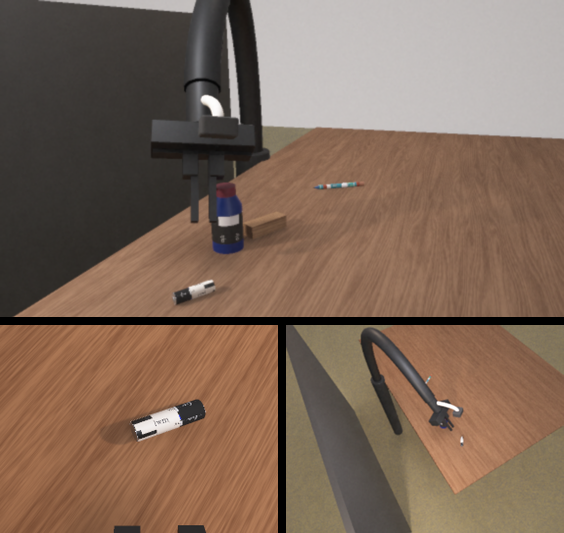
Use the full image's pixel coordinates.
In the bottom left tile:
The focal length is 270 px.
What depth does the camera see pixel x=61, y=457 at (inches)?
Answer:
7 inches
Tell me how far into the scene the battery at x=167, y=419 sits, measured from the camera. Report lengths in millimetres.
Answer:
176 millimetres
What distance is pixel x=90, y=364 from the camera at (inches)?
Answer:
8 inches
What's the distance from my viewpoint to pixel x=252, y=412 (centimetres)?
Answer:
20 centimetres
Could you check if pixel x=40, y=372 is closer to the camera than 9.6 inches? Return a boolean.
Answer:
true
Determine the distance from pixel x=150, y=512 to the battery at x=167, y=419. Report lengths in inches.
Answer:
2 inches
